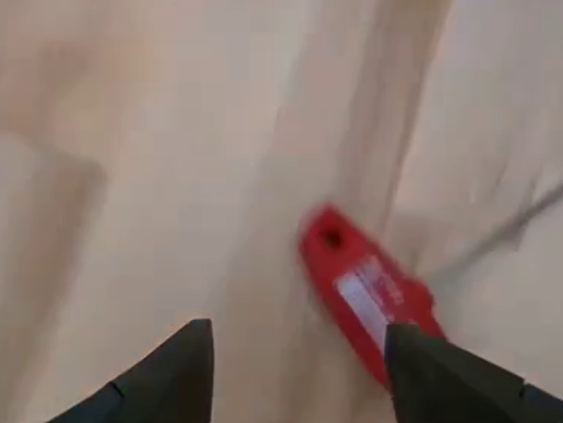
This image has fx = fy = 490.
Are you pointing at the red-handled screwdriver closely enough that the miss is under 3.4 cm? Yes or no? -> yes
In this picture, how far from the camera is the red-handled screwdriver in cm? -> around 13.6 cm
